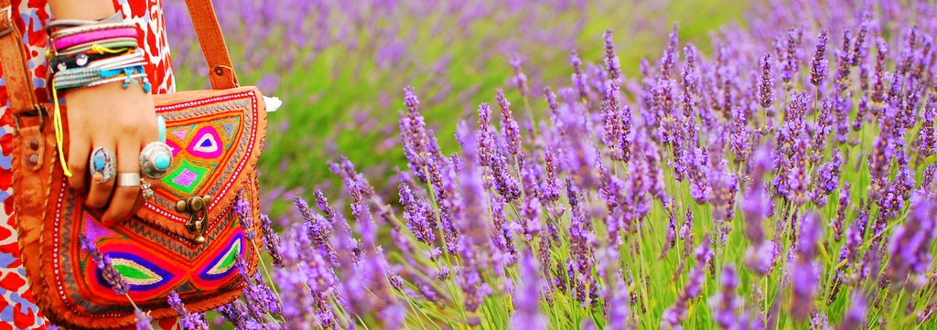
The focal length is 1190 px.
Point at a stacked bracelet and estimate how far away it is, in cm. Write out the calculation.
Pixel: (94, 55)
Endpoints: (48, 53), (145, 58)
Apparent size = sqrt((145 - 48)**2 + (58 - 53)**2) = 97 px
True size ~ 6.8 cm
Depth = focal length * true size / apparent size = 1190 * 6.8 / 97 = 83.4 cm
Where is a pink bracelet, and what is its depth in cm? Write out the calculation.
Pixel: (92, 37)
Endpoints: (52, 44), (135, 30)
Apparent size = sqrt((135 - 52)**2 + (44 - 30)**2) = 84 px
True size ~ 6.0 cm
Depth = focal length * true size / apparent size = 1190 * 6.0 / 84 = 85.0 cm
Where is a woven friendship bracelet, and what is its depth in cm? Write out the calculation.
Pixel: (87, 29)
Endpoints: (48, 34), (132, 25)
Apparent size = sqrt((132 - 48)**2 + (34 - 25)**2) = 84 px
True size ~ 5.9 cm
Depth = focal length * true size / apparent size = 1190 * 5.9 / 84 = 83.6 cm
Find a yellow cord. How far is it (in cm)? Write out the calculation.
Pixel: (59, 132)
Endpoints: (52, 81), (66, 175)
Apparent size = sqrt((66 - 52)**2 + (175 - 81)**2) = 95 px
True size ~ 6.8 cm
Depth = focal length * true size / apparent size = 1190 * 6.8 / 95 = 85.2 cm
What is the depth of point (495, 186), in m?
1.023
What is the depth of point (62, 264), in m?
0.870
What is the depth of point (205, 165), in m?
0.938
